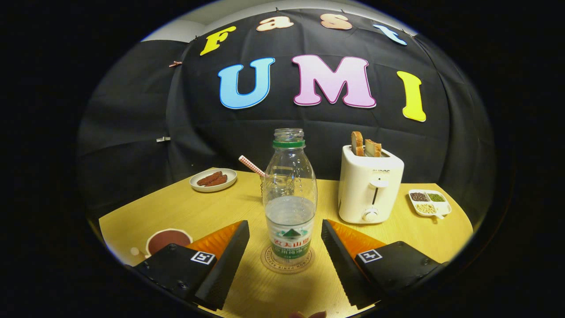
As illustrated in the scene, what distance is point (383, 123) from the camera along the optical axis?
0.48 meters

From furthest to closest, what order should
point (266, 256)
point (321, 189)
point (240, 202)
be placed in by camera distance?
point (321, 189), point (240, 202), point (266, 256)

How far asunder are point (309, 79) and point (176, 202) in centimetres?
75.1

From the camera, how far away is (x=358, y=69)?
429 mm

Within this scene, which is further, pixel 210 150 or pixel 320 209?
pixel 210 150

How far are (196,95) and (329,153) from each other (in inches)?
34.91

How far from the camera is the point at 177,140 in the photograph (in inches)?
30.70

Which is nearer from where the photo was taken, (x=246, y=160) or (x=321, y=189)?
(x=246, y=160)

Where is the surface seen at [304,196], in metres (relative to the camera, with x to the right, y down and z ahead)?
(0.016, 0.033, 0.129)

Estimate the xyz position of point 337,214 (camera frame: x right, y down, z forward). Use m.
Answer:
(0.119, 0.137, 0.313)

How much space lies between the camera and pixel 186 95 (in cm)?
70.5

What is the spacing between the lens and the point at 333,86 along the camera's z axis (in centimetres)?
49.3

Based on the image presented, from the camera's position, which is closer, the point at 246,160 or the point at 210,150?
the point at 246,160

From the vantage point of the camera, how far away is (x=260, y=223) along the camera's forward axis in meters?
0.29

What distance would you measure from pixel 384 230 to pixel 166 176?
118.7 centimetres

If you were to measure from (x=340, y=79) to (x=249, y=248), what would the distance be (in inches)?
27.42

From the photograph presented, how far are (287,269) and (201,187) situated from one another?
0.43 meters

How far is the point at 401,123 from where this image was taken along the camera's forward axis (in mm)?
451

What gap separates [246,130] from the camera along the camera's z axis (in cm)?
66.6

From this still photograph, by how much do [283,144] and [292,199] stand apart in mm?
57

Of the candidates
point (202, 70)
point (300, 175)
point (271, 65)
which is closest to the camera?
point (300, 175)

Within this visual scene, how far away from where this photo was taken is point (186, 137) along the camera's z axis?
0.78 metres

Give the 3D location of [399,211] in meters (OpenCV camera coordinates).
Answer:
(0.298, 0.142, 0.276)
